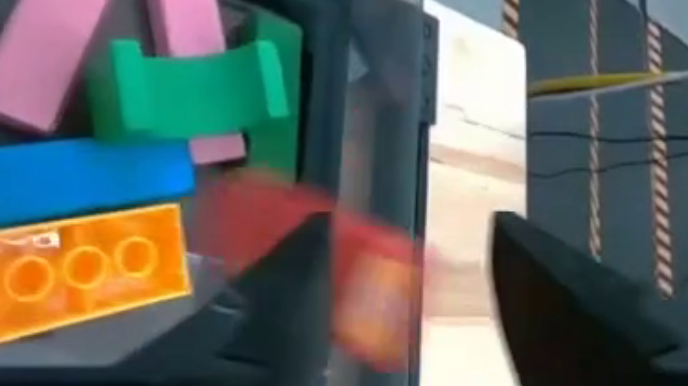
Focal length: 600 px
Q1. Seen from in front of a backlit sign showing this photo, does the green block at (160,98) appear to the right or left of the blue bar?
A1. Right.

Q2. In image pixels, stepping by dx = x of the green block at (160,98) minus x of the blue bar moves you which way, right or left?
A2. Right.

Q3. Turn the image a quarter turn anticlockwise: which of the green block at (160,98) or the blue bar is then nearer the left-hand edge?
A3. The green block.

